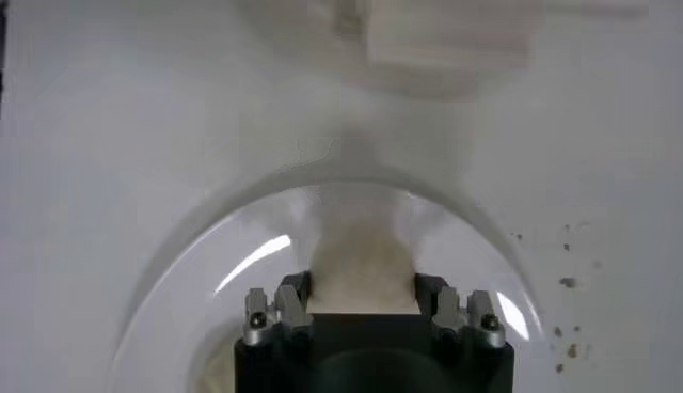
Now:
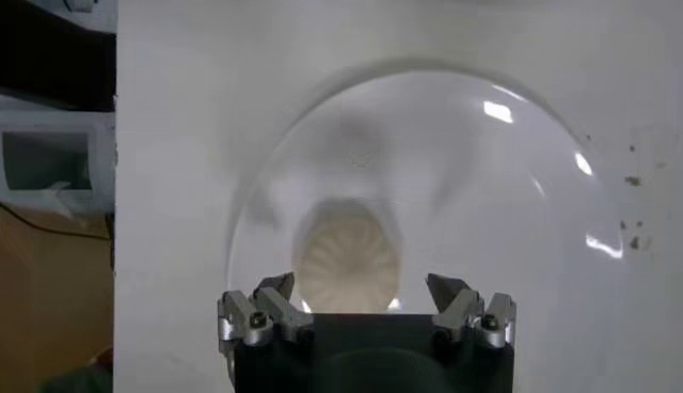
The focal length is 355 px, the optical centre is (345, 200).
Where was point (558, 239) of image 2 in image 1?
hidden
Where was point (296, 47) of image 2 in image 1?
[200, 148]
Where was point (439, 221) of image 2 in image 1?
hidden
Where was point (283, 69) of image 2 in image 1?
[185, 173]
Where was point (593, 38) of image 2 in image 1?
[522, 133]
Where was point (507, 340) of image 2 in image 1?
on the gripper
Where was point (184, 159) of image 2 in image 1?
[68, 275]
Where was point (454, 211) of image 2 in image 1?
hidden
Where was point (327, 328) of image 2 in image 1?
on the gripper
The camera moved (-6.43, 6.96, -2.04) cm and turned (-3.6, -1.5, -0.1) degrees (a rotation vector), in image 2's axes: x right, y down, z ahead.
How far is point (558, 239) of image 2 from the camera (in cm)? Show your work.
Same point in image 1: hidden, so can't triangulate
Depth by eye ≈ 30.7 cm
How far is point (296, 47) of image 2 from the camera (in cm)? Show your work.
Same point in image 1: (200, 148)
Lens distortion: small
With the camera's turn undone = (200, 148) rotated by (3.6, 1.5, 0.1) degrees = (209, 125)
Shift in x = 209 - 296 = -87 px
Pixels from centre = 209 - 345 = -136 px
Depth = (focal length * move right - pixels from centre * move ahead) / shift = (355 * (-6.43) - (-136) * (-2.04)) / (-87) = (-2282.65 - 277.44) / (-87) = -2560.09 / (-87) = 29.4 cm
